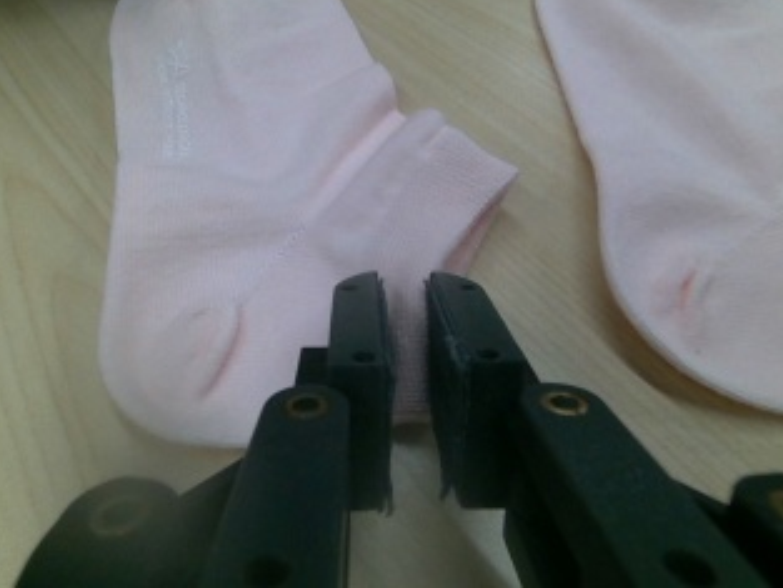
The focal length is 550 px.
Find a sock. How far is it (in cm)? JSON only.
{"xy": [288, 191], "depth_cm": 12.6}
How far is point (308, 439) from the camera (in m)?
0.062
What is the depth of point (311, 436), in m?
0.062
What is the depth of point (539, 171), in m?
0.144
